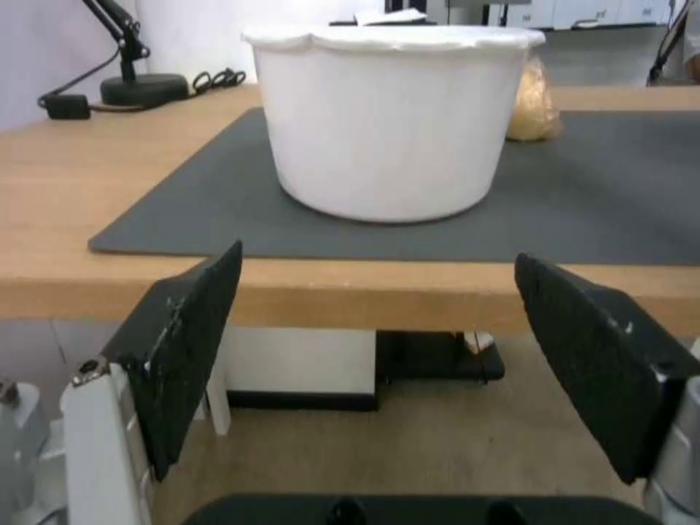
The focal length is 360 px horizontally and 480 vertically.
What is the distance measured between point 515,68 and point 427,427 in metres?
0.99

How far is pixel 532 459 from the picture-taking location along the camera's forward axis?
101.4cm

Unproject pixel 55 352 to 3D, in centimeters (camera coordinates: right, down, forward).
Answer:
(-90.7, 20.7, 107.7)

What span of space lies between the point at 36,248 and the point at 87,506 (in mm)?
270

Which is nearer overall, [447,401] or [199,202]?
[199,202]

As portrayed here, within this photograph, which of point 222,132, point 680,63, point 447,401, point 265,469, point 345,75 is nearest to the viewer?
point 345,75

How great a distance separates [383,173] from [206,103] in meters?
0.49

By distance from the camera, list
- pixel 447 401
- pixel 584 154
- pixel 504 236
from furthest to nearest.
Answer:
1. pixel 447 401
2. pixel 584 154
3. pixel 504 236

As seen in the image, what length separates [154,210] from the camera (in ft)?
0.95

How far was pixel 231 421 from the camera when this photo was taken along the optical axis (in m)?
1.12

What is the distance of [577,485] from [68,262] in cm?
117.9

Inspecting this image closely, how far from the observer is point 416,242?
0.25m

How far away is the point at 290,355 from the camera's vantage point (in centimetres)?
109.6

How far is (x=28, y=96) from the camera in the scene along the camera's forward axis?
780mm

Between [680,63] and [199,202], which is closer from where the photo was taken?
[199,202]

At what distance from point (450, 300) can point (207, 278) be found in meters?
0.16

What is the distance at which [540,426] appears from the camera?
1.09 meters

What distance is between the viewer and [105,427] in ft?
0.22

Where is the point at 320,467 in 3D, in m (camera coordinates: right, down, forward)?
(-0.084, 0.436, 1.008)

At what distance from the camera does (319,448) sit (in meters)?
1.05

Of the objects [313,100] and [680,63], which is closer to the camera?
[313,100]

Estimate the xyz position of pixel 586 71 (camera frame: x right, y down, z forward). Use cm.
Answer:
(191.8, -116.2, 285.1)

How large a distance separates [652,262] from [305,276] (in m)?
0.23
